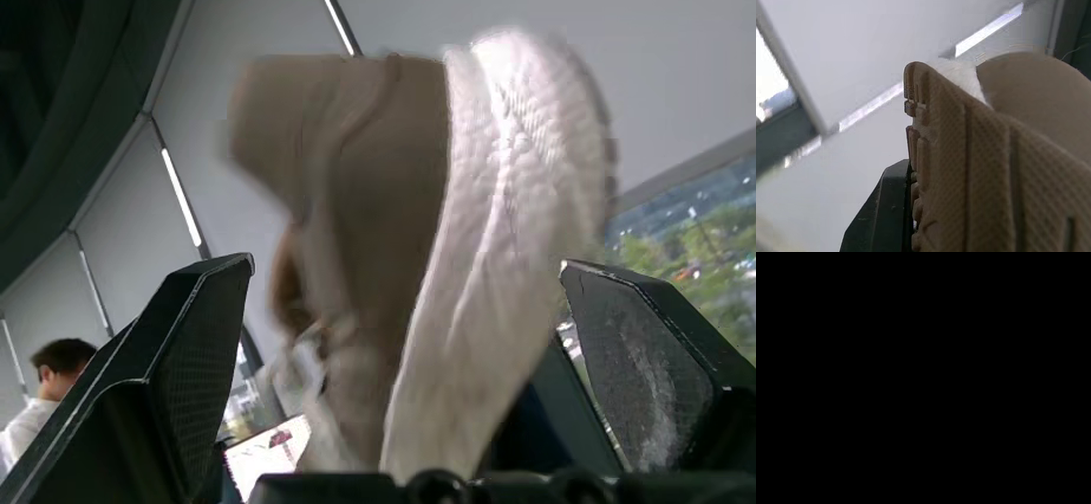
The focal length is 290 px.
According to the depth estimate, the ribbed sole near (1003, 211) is 2.1 inches from the camera.
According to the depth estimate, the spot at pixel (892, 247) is 2.4 inches from the camera.
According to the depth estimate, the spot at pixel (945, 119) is 2.5 inches from the camera.
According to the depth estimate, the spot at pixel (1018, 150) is 2.1 inches from the camera.
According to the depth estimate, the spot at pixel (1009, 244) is 2.0 inches from the camera.
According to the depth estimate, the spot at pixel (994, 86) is 2.8 inches from the camera.
